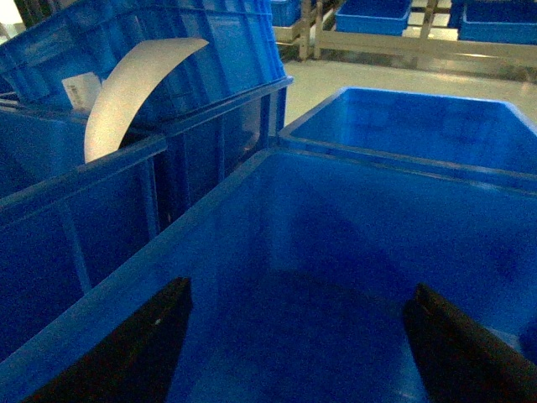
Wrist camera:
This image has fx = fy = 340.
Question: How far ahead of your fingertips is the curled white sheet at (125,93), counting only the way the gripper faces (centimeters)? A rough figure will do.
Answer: 29 cm

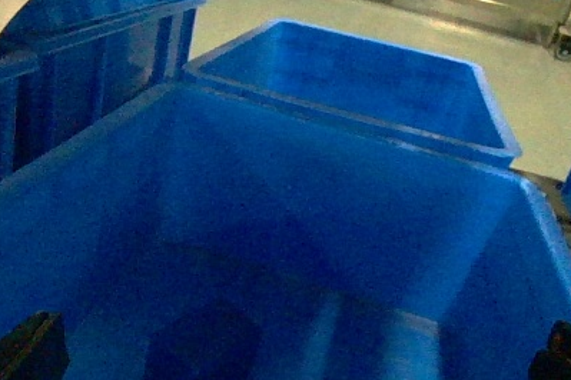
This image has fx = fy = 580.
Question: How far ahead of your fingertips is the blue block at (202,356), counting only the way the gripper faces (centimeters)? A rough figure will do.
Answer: 19 cm

